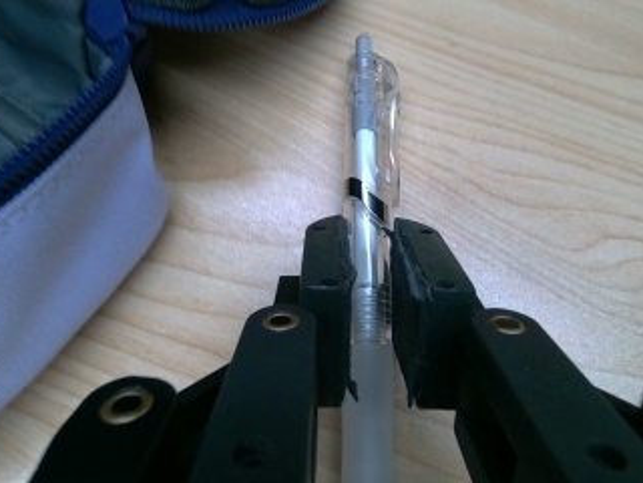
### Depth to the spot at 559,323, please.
Approx. 11.4 cm

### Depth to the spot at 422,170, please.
Approx. 13.1 cm

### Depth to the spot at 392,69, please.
Approx. 14.0 cm

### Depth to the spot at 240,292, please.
Approx. 11.5 cm

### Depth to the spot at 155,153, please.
Approx. 13.1 cm

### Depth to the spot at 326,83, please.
Approx. 14.2 cm

